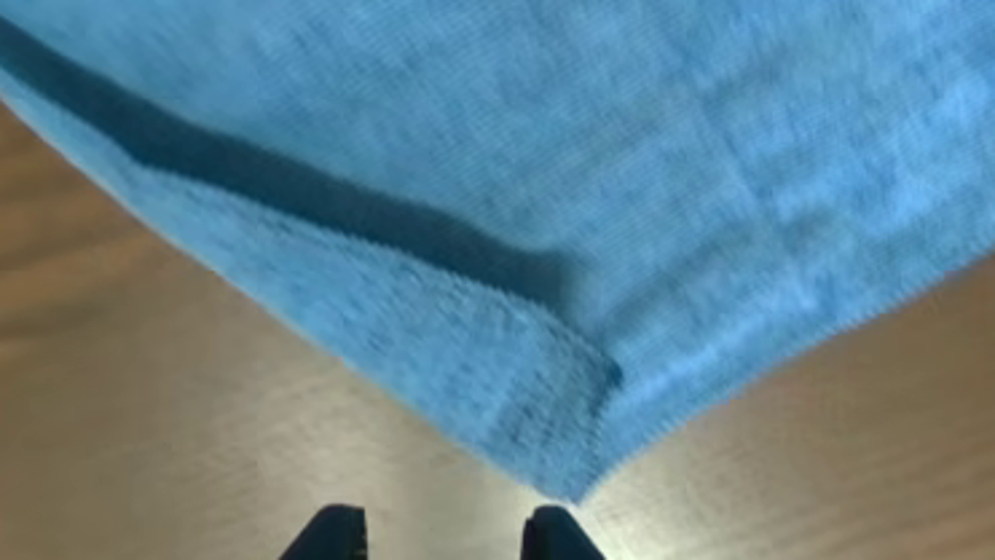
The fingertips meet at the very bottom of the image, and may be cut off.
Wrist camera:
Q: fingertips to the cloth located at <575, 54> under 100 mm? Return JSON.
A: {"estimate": false}
